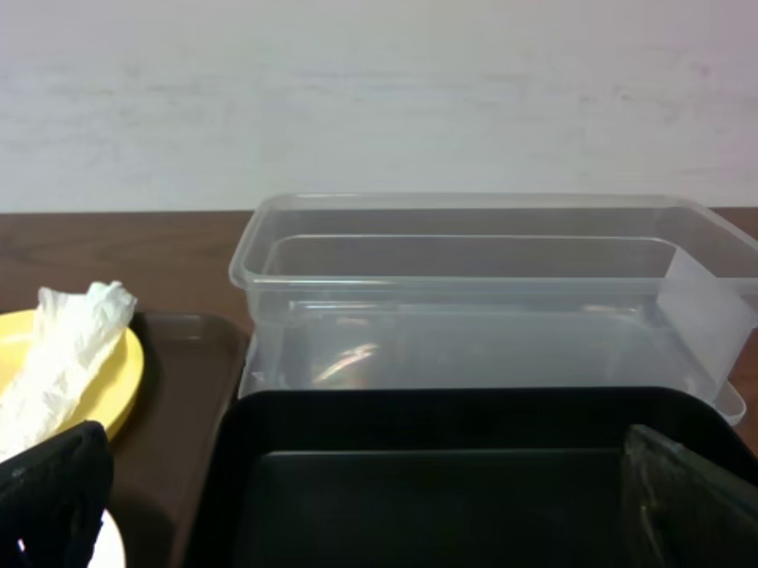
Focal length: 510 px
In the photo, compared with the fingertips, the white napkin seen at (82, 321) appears higher.
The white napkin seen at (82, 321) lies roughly 32 cm from the fingertips.
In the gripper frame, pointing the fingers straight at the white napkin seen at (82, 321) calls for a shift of 19 cm to the left and 10 cm down.
